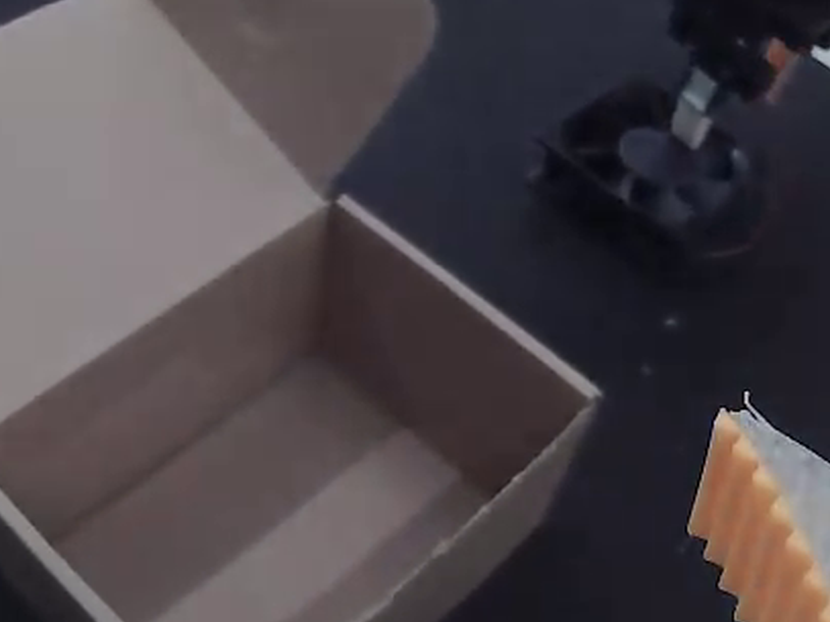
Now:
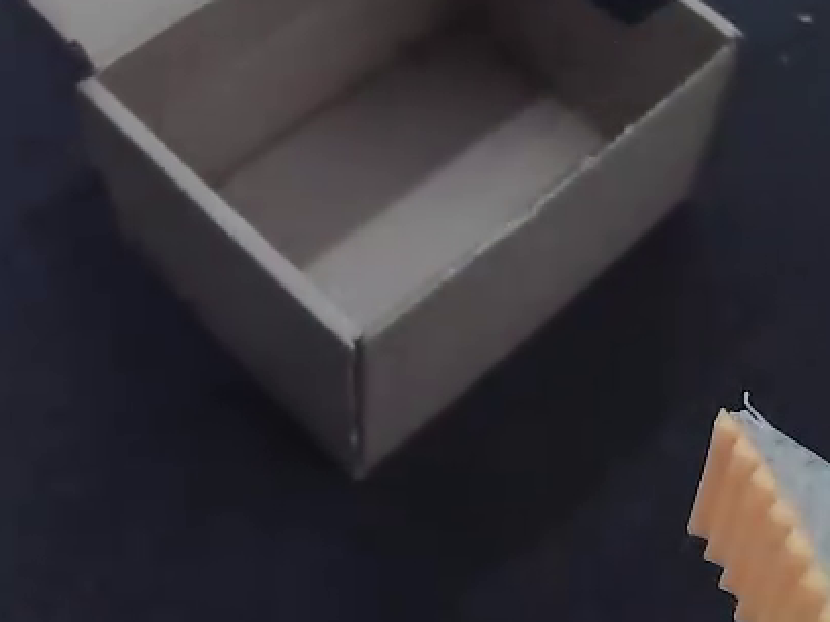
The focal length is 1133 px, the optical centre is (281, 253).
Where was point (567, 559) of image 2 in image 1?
out of view
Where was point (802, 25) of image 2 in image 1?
[667, 328]
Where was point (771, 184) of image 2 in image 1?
[627, 504]
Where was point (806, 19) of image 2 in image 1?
[671, 321]
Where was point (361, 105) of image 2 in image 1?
[221, 439]
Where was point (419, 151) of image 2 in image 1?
[276, 489]
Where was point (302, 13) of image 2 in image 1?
[164, 365]
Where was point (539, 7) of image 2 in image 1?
[399, 346]
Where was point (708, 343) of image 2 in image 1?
out of view
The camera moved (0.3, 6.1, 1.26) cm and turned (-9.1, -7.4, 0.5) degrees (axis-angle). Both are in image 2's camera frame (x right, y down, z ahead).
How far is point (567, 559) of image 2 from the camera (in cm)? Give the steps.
Match in image 1: out of view, so can't triangulate
Estimated depth ≈ 33.5 cm
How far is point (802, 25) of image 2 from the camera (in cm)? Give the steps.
Match in image 1: (667, 328)
Lens distortion: too large to triangulate
Estimated depth ≈ 46.1 cm
